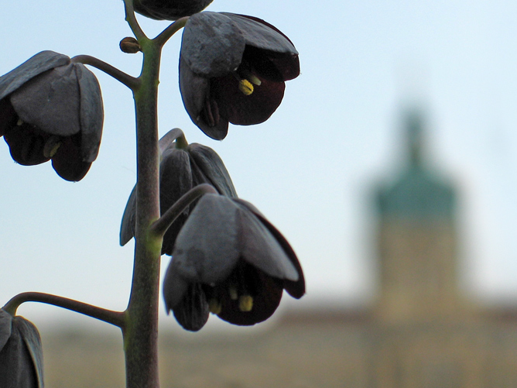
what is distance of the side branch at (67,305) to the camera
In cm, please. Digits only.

18.8

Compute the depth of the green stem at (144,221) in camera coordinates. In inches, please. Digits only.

7.4

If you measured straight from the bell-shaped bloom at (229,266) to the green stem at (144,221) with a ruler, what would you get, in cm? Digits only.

1.5

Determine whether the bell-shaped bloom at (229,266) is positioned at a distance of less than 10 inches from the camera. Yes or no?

yes

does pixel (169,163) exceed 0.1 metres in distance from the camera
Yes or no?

yes

